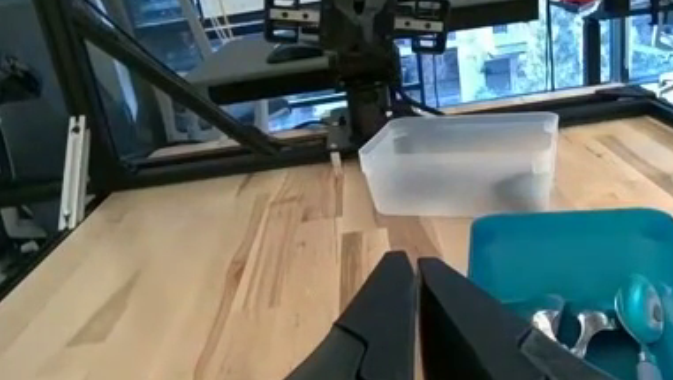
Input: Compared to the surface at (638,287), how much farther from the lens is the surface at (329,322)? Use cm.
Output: 8.2
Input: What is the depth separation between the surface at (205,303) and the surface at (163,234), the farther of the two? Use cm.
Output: 14.8
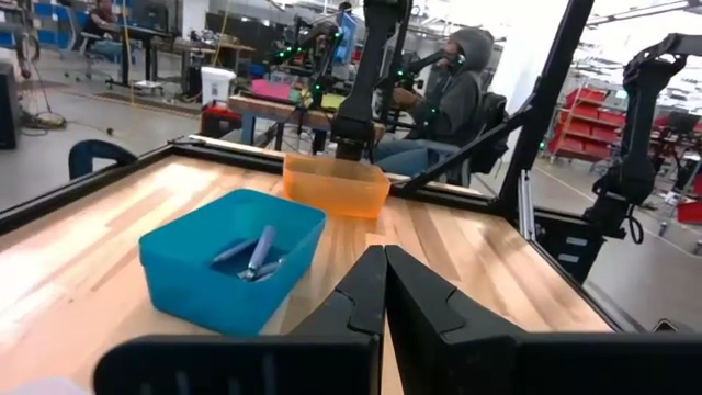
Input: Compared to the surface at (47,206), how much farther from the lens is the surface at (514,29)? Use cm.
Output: 398.1
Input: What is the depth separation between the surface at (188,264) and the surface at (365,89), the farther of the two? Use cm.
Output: 42.9
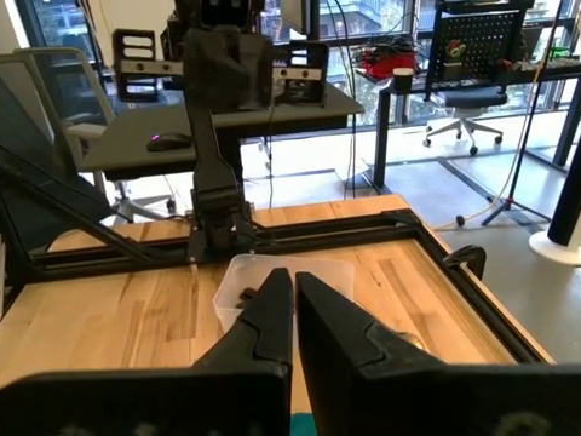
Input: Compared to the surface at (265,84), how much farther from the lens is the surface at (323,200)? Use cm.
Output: 237.0
